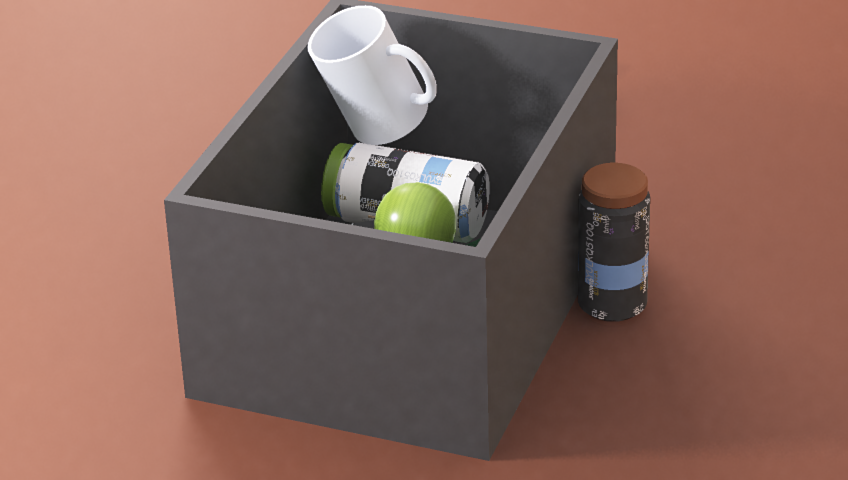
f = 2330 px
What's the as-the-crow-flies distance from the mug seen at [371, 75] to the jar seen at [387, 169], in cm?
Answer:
roughly 9 cm
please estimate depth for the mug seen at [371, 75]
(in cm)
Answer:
roughly 225 cm
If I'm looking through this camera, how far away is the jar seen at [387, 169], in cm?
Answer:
roughly 228 cm
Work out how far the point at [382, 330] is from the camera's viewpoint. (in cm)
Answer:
roughly 205 cm
